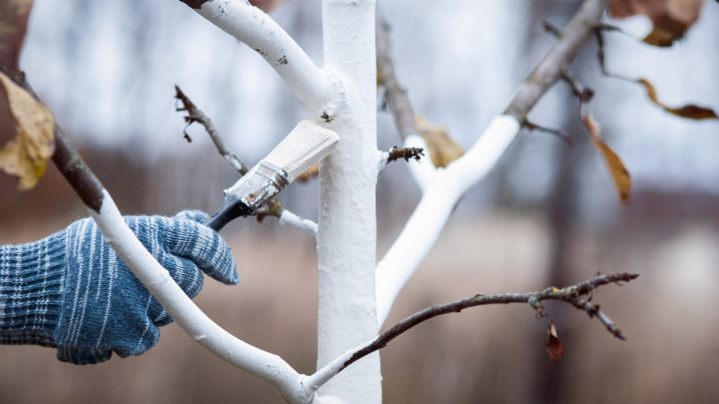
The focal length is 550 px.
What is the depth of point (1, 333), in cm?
44.7
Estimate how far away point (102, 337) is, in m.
0.42
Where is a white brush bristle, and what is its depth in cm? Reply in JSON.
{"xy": [303, 148], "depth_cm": 44.6}
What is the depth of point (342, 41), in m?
0.50
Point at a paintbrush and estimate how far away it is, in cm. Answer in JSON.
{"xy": [274, 171], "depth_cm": 43.3}
